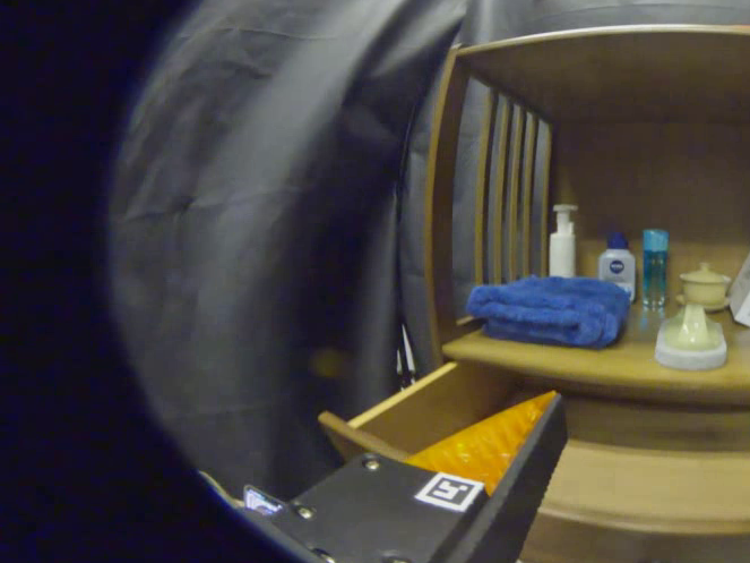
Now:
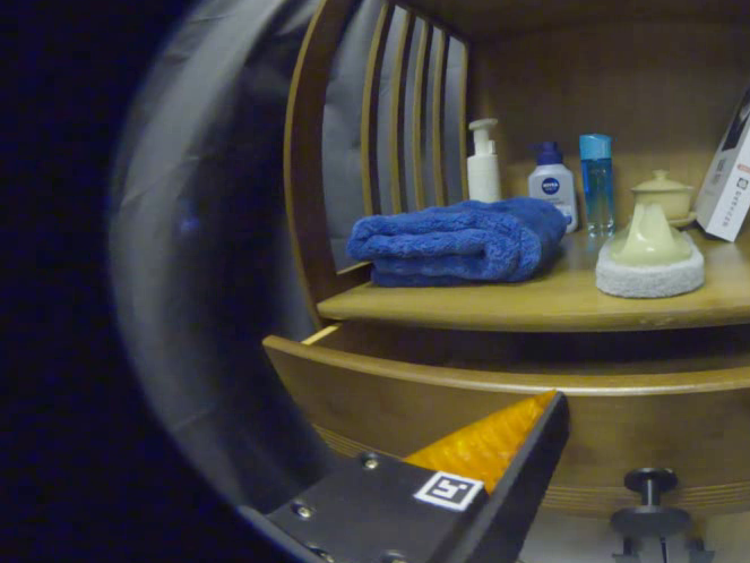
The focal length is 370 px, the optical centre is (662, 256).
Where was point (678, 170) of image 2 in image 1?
[719, 260]
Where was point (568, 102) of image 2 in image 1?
[636, 192]
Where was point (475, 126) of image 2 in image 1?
[559, 209]
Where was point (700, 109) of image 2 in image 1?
[742, 204]
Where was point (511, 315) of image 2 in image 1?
[599, 374]
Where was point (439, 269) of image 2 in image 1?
[543, 333]
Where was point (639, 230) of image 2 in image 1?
[686, 325]
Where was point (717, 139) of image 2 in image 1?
out of view
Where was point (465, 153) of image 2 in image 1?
[548, 227]
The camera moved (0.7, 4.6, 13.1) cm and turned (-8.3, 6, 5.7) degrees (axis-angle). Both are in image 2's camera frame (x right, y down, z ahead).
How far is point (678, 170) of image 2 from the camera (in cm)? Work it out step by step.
Same point in image 1: (719, 260)
Lens distortion: too large to triangulate
Depth by eye ≈ 54.0 cm
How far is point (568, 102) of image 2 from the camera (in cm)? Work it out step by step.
Same point in image 1: (636, 192)
Lens distortion: too large to triangulate
Depth by eye ≈ 50.3 cm
